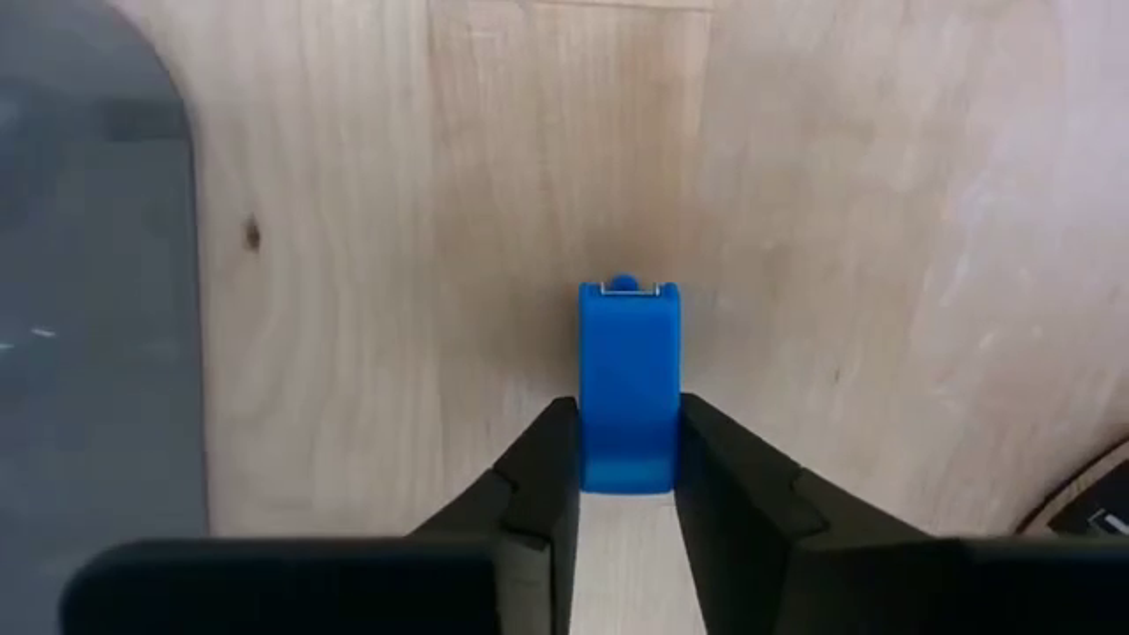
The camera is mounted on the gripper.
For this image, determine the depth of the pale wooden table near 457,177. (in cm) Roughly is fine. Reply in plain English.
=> Looking through the camera, the pale wooden table near 457,177 is about 10cm away.
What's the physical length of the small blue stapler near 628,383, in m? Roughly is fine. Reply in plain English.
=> At its longest, the small blue stapler near 628,383 measures roughly 0.04m.
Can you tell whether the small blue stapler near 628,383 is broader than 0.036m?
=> No.
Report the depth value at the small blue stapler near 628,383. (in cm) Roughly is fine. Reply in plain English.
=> From the lens, the small blue stapler near 628,383 is about 10cm away.
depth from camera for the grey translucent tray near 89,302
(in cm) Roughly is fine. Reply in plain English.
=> The camera sees the grey translucent tray near 89,302 at a depth of 11cm.
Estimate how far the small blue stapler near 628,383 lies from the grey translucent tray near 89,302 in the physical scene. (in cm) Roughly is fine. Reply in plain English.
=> The actual distance between the grey translucent tray near 89,302 and the small blue stapler near 628,383 is close to 11cm.
